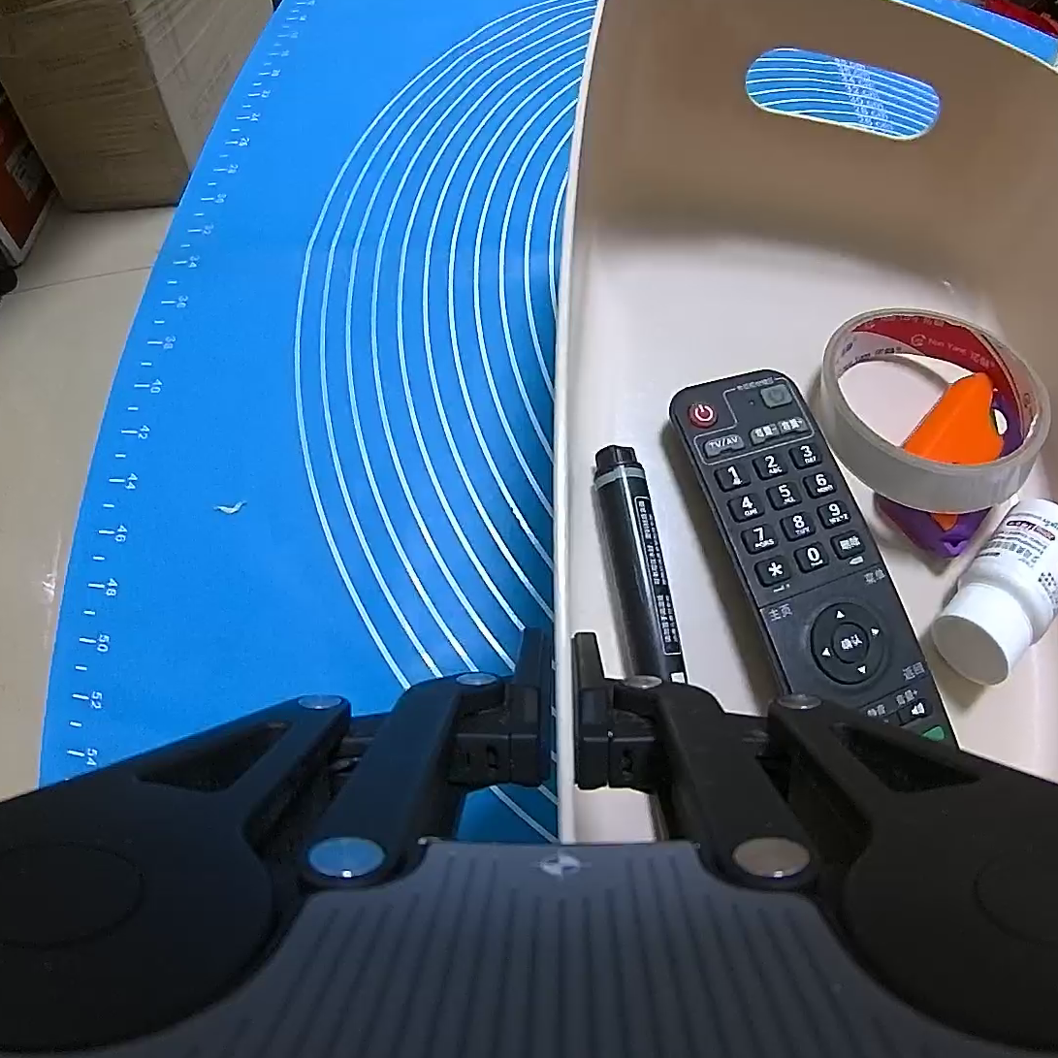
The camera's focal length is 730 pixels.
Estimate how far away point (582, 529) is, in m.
0.22
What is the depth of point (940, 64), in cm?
21.2
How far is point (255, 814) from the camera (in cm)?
6.2
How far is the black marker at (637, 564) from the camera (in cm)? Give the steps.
Real size ≈ 1.8 cm
Endpoints: (605, 571), (663, 559)
Size in the image = √((663 − 605)² + (571 − 559)²) = 59 px
Depth = focal length × real size / size in the image = 730 × 1.8 / 59 = 22.3 cm
